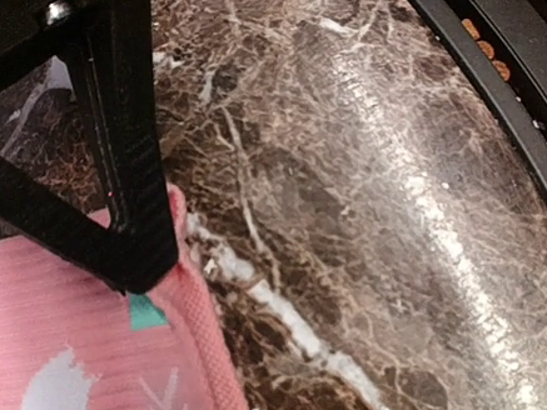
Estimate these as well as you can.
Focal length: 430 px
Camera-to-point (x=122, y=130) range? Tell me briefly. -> That's 8.5 cm.
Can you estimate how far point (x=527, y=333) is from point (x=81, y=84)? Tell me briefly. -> Just about 13.3 cm.
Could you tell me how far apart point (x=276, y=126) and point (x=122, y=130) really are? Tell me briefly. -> I get 4.7 cm.
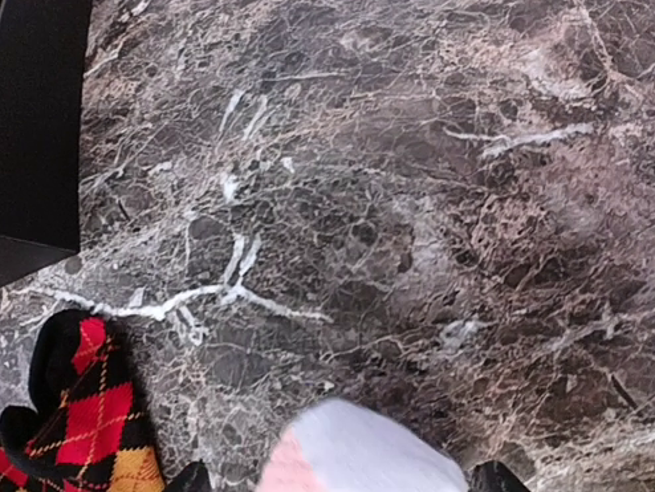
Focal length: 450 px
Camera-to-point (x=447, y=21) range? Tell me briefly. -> That's 18.4 cm.
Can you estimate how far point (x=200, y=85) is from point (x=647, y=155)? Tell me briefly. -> Just about 21.4 cm.
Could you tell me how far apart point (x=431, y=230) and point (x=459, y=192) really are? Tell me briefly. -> I get 1.8 cm.
